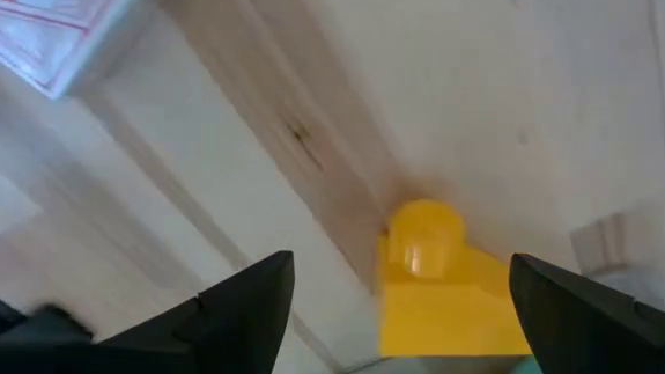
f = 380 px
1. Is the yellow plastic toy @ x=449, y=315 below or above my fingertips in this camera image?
In the camera image, the yellow plastic toy @ x=449, y=315 is below the fingertips.
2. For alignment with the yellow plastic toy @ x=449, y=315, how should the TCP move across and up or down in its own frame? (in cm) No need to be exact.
Move the gripper 2 cm right and 3 cm down.
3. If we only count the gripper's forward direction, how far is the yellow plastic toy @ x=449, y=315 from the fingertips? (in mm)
Still 19 mm.
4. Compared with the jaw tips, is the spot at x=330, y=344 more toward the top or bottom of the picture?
The spot at x=330, y=344 is closer to the bottom edge than the jaw tips.
